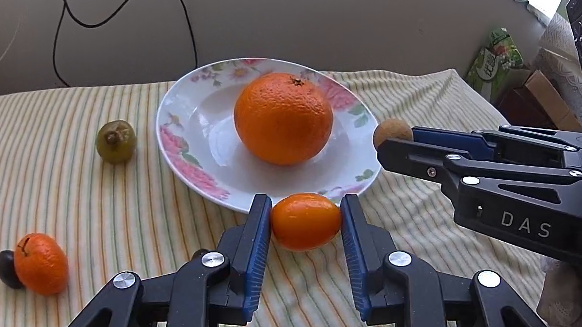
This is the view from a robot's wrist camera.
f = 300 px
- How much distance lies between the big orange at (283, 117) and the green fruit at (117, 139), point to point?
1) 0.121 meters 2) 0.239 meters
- 1
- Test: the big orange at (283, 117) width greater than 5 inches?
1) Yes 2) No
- 2
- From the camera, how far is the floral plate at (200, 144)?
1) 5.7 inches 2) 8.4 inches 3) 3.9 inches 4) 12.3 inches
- 2
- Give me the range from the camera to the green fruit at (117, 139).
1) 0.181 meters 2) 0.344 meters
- 1
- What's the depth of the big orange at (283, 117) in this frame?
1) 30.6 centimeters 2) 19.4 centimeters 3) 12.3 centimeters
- 2
